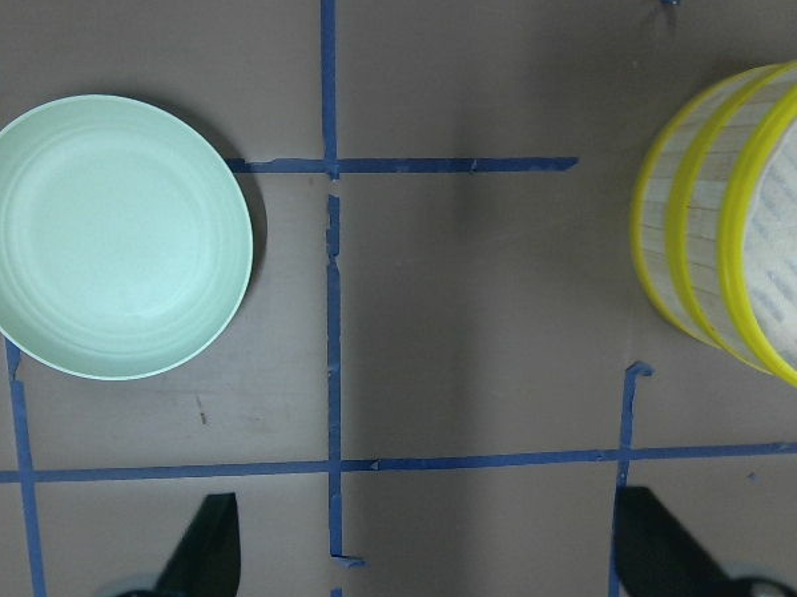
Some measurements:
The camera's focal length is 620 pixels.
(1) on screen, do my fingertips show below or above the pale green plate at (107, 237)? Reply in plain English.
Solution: The fingertips appear below the pale green plate at (107, 237) in the shot.
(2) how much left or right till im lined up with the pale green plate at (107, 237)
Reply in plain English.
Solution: Best guess: 8.3 in left.
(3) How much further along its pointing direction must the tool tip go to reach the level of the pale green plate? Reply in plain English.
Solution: Something like 11.7 in.
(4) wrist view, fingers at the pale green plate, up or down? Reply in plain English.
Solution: Up from the camera's view.
